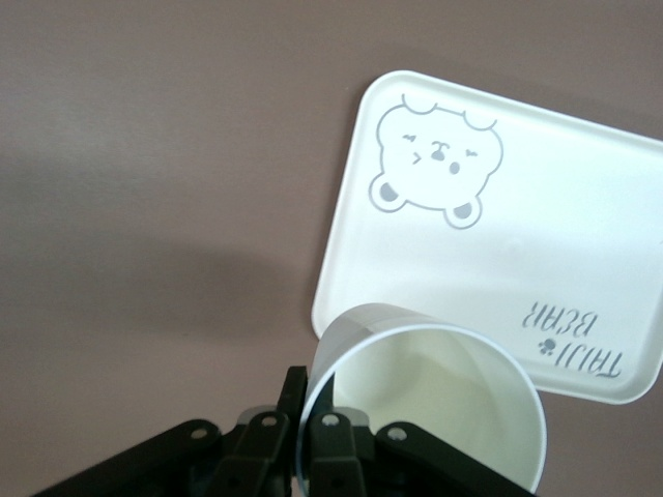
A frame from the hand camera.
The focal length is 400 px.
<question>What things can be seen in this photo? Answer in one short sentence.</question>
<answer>A white cup, a white tray with a bear drawing, and a black gripper are on or above a brown surface.</answer>
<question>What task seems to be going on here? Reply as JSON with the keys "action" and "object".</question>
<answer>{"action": "gripping by the rim", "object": "white cup"}</answer>
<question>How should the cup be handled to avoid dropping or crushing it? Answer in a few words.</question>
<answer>Grip the wall firmly but gently.</answer>
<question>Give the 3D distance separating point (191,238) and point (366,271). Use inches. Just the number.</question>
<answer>5</answer>
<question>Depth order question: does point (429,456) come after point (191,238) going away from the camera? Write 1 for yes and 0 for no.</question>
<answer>0</answer>
